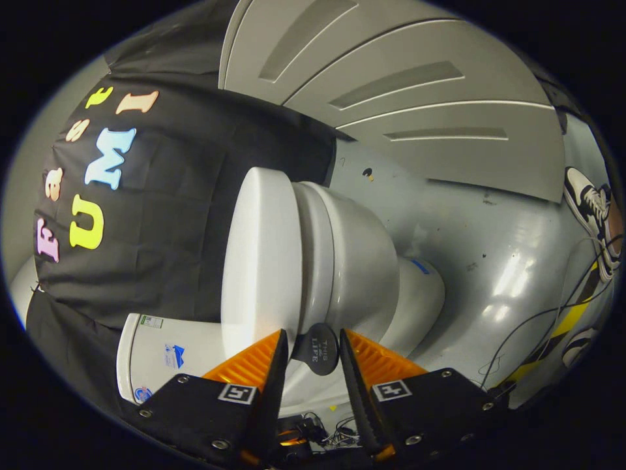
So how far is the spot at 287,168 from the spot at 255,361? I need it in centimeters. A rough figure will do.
The distance is about 102 centimeters.
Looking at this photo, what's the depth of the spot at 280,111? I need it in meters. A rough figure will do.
Close to 0.90 meters.
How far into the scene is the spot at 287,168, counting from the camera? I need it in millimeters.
Its depth is about 1001 millimeters.
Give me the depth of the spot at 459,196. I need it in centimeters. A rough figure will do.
39 centimeters from the camera.
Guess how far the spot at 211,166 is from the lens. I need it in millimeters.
That's 858 millimeters.
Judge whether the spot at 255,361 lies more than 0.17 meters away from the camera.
No.
